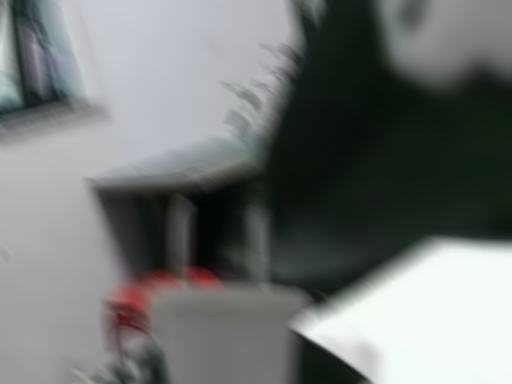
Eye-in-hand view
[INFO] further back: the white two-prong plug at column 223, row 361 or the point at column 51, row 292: point at column 51, row 292
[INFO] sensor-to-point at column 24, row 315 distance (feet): 7.5
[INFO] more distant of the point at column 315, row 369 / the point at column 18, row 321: point at column 18, row 321
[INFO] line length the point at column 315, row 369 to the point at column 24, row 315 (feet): 7.5
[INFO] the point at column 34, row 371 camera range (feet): 7.5
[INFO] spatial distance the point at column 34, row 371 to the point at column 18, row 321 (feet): 0.5
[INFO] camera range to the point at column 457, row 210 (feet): 0.4
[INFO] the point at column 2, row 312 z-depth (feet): 7.3
